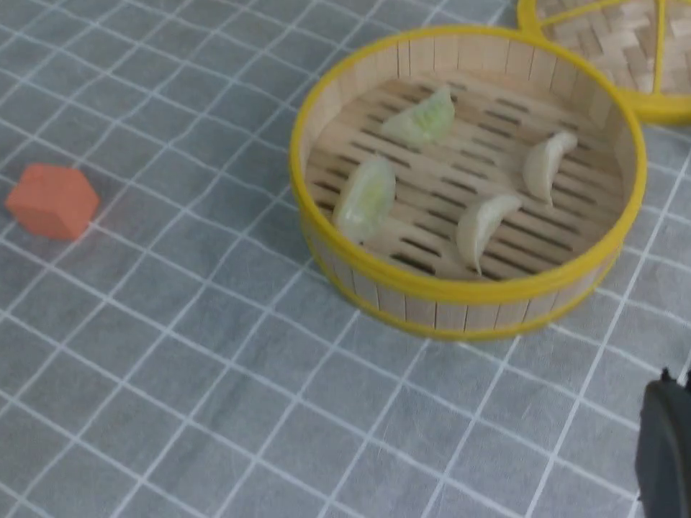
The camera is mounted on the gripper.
Taking the pale green dumpling at <419, 124> as reference, does the orange cube at <52, 202> lie to the right or left of it in the picture? Return JSON. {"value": "left"}
Is the width of the pale green dumpling at <419, 124> greater than 6 centimeters? Return JSON. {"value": false}
In the frame, which way do you look from the pale green dumpling at <419, 124> to find the orange cube at <52, 202>: down or up? Return JSON. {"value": "down"}
